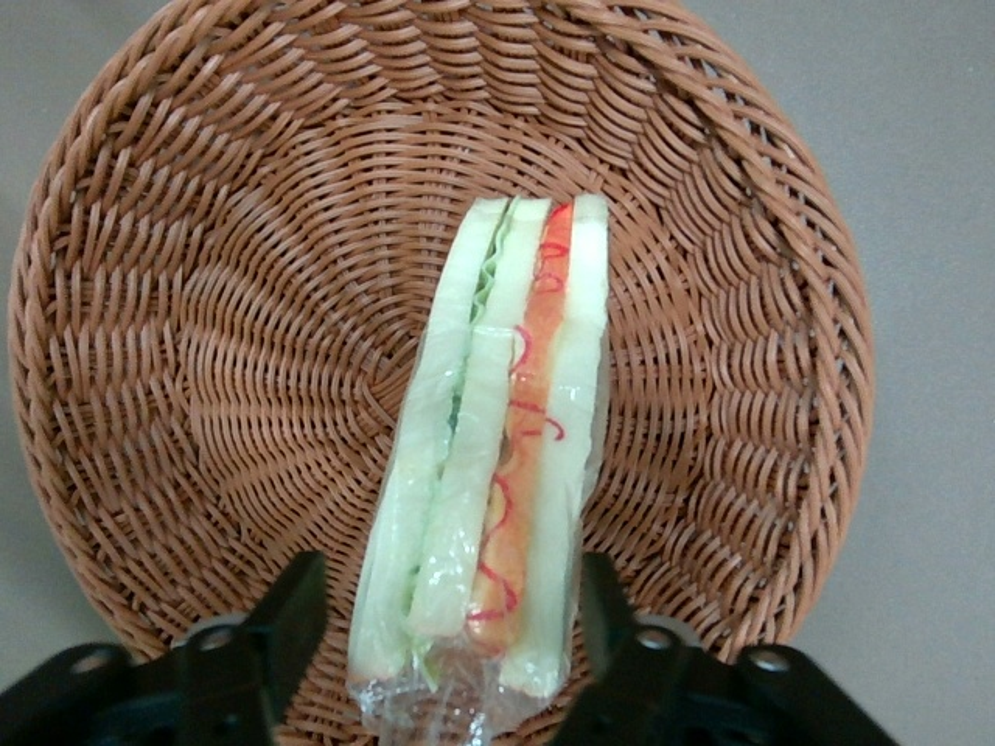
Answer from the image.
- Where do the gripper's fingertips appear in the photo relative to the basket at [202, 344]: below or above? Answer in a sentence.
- In the photo, the gripper's fingertips are below the basket at [202, 344].
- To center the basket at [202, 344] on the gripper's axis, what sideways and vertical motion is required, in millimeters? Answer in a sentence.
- To line the gripper up with the basket at [202, 344] in its own frame, it should move 113mm to the left and 52mm up.
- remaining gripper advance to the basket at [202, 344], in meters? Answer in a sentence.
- The approach-axis offset between the TCP and the basket at [202, 344] is 0.100m.
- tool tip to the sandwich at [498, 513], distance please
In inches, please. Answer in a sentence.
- From the fingertips, the distance to the sandwich at [498, 513] comes to 1.3in.
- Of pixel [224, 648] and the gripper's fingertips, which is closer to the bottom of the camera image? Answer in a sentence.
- Pixel [224, 648] is closer to the bottom edge than the gripper's fingertips.
